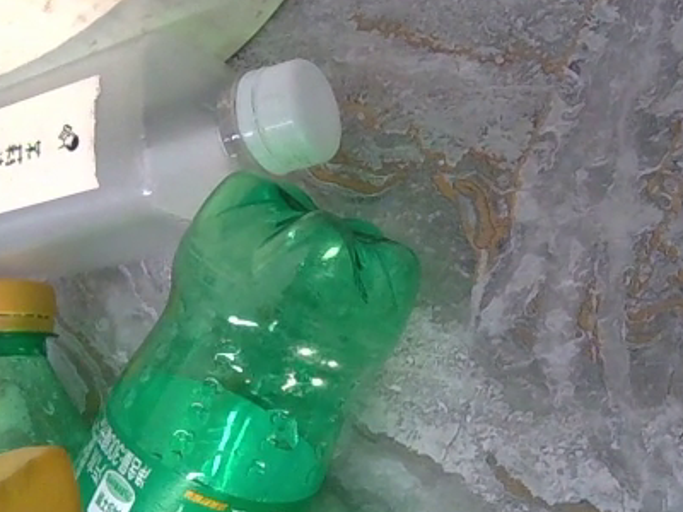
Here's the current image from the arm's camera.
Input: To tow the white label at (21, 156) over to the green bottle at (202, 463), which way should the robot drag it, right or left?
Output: Right
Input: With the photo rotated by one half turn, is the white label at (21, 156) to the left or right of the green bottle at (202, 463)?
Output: Right
